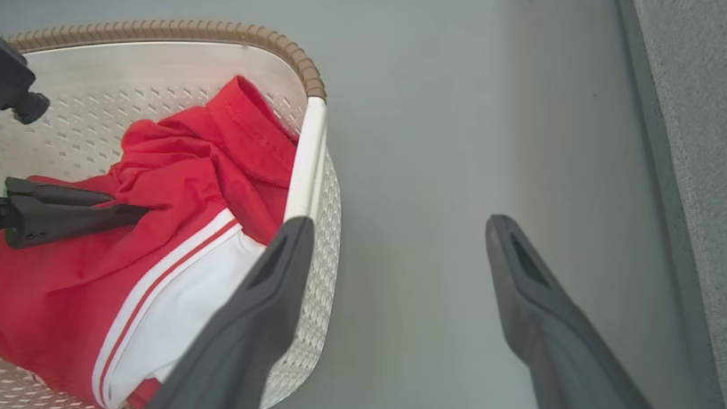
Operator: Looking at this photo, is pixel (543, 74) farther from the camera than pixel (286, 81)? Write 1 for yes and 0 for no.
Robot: 1
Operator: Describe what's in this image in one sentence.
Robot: A red and white piece of fabric sits in a white basket with a tan woven rim on a plain grey surface, with dark gripper fingers reaching in from the left and bottom edges.
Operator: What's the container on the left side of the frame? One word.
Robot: Basket
